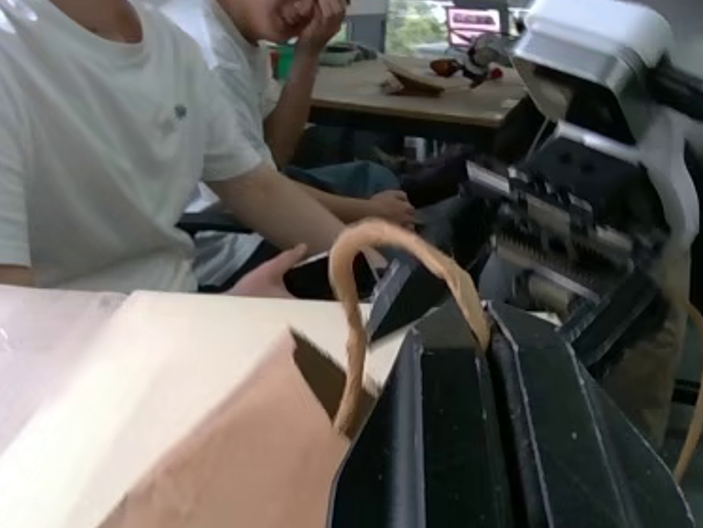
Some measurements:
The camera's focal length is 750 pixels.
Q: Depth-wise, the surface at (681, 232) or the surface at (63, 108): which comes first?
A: Looks like the surface at (681, 232).
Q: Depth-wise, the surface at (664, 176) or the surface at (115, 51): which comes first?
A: Looks like the surface at (664, 176).
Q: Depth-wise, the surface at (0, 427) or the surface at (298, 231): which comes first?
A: Looks like the surface at (0, 427).
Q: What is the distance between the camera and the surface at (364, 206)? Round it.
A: I'd estimate 124 cm.
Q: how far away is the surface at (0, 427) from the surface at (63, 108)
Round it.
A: Somewhere around 41 cm.
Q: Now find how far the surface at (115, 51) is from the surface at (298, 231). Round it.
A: Around 34 cm.
